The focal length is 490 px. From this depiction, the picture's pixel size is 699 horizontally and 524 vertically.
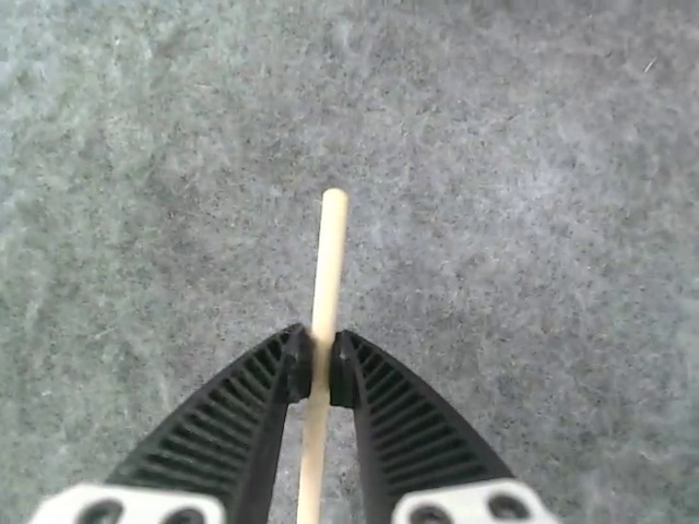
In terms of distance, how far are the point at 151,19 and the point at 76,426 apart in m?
0.140

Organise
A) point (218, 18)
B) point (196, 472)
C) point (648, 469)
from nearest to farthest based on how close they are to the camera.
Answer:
point (196, 472)
point (648, 469)
point (218, 18)

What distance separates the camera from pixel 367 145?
16.5 cm

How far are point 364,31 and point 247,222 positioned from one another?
3.03 inches

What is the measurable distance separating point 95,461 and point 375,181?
126 millimetres

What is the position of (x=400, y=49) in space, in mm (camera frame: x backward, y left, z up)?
(-169, -14, 73)

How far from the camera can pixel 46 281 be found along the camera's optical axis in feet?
0.537

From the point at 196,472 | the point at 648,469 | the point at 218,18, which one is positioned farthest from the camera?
the point at 218,18

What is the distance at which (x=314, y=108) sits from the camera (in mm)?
167

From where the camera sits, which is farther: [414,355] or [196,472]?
[414,355]

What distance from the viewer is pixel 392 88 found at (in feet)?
0.548

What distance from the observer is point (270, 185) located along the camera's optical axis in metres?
0.165

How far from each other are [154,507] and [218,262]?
3.92 inches

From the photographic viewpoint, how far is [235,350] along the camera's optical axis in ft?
0.521

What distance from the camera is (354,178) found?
0.164 metres

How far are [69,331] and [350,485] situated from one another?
4.06 inches

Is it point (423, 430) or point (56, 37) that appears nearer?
point (423, 430)

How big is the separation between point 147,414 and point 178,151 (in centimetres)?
8.7

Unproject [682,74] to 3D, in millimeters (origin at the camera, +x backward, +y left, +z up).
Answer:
(-163, -107, 62)

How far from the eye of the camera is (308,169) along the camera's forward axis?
6.49 inches

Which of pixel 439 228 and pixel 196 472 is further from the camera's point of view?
pixel 439 228

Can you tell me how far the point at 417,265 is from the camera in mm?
159

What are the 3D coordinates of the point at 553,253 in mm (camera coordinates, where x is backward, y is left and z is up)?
(-158, -62, 3)
